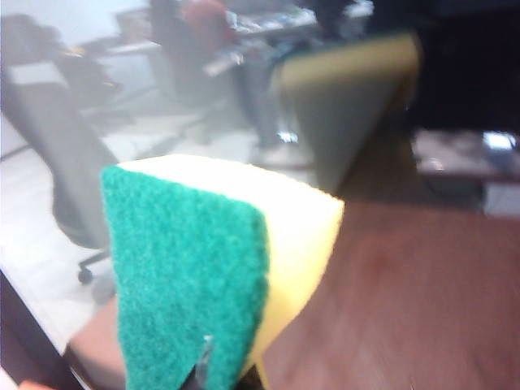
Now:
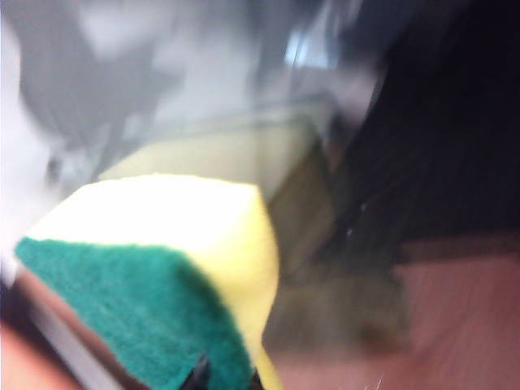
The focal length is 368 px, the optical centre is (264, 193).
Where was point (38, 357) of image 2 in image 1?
out of view
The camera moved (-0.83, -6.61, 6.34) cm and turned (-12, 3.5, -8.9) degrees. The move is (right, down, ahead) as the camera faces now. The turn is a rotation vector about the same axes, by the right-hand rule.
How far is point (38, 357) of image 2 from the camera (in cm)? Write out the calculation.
Same point in image 1: out of view, so can't triangulate
Estimated depth ≈ 44.2 cm
